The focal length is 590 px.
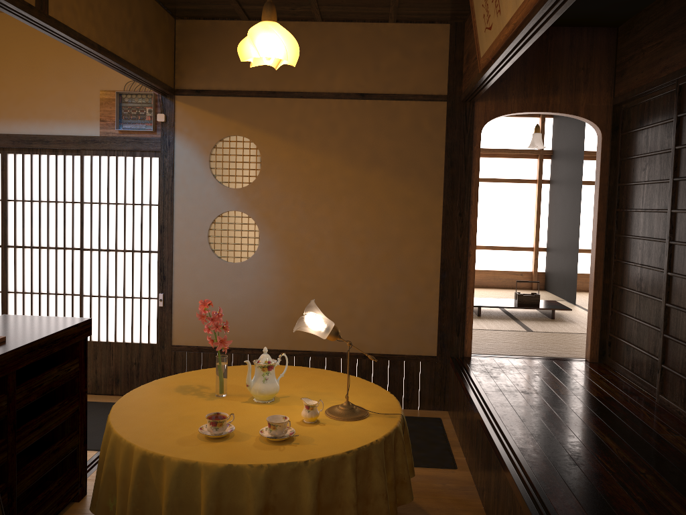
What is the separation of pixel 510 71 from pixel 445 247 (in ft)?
4.74

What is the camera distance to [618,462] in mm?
2819

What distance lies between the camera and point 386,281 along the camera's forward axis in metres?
4.71

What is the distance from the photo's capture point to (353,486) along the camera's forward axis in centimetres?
222

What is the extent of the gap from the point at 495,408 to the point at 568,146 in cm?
543

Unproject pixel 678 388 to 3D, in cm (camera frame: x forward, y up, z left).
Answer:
(351, -87, -198)

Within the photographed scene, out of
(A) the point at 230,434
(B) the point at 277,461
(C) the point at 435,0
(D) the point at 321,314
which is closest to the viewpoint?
(B) the point at 277,461

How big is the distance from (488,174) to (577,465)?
35.2ft

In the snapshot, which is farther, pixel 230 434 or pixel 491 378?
pixel 491 378

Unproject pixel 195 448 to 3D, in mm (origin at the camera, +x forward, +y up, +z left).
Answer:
(2216, -778, 549)

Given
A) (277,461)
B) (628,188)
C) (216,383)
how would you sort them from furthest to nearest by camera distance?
(628,188) → (216,383) → (277,461)

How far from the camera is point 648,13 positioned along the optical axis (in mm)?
4023

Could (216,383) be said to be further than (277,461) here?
Yes

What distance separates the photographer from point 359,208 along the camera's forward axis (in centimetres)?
469

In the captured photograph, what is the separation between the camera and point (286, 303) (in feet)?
15.6

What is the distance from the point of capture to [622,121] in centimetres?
451

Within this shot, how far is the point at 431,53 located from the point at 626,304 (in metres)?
2.39

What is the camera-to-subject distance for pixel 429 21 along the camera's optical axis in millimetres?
4574

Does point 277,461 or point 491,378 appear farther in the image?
point 491,378

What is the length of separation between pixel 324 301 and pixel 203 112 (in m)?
1.78

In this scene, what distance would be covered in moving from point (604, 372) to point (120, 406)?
11.2ft

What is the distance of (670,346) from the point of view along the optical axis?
362 centimetres

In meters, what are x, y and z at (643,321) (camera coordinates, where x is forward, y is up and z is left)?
(4.06, -0.56, -2.06)
